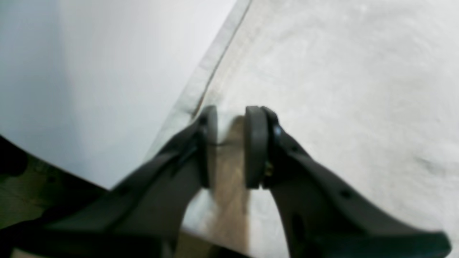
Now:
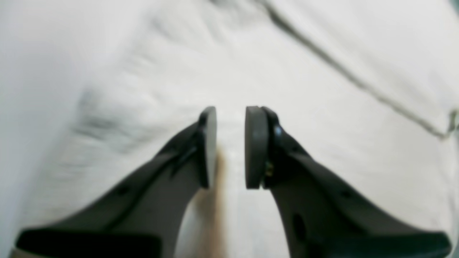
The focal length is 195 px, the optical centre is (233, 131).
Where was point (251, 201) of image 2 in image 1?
[422, 73]
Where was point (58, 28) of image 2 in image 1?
out of view
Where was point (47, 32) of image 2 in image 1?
out of view
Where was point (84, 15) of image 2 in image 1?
out of view
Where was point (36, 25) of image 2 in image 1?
out of view
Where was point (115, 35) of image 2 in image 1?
out of view
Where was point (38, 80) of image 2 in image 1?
out of view
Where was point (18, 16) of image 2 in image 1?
out of view
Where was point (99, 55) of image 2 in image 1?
out of view
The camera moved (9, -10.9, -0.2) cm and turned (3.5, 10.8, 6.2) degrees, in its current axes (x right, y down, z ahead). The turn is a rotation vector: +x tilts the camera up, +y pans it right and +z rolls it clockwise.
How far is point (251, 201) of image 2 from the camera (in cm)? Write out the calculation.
In image 1: (422, 73)
Lens distortion: small
Without the rotation = (422, 73) rotated by (-3.5, -10.8, -6.2) degrees = (354, 78)
Shift in y = 78 - 201 = -123 px
Pixels from centre = 78 - 131 = -53 px
Depth = (focal length · move down - pixels from centre · move ahead) / shift = (195 · (-10.9) - (-53) · (-0.2)) / (-123) = (-2125.5 - 10.6) / (-123) = -2136.1 / (-123) = 17.4 cm
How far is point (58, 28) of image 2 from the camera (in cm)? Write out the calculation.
In image 1: out of view, so can't triangulate
Estimated depth ≈ 13.5 cm
